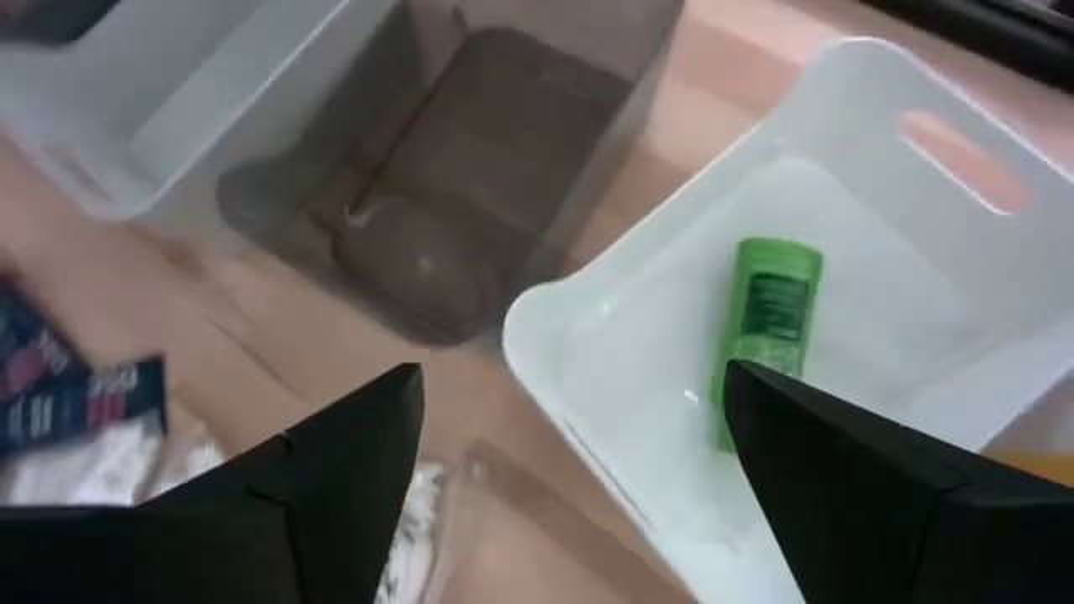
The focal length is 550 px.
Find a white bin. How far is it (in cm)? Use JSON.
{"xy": [942, 344], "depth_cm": 24.7}
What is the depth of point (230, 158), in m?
0.250
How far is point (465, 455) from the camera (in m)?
0.272
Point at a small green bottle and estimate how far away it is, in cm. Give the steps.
Location: (777, 265)
Edge pixels: (722, 339), (804, 355)
Span in pixels = √((804 - 722)² + (355 - 339)²) = 84 px
Actual span ≈ 3.5 cm
Depth = focal length × actual span / span in pixels = 550 × 3.5 / 84 = 22.9 cm
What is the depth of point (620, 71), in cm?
30.9
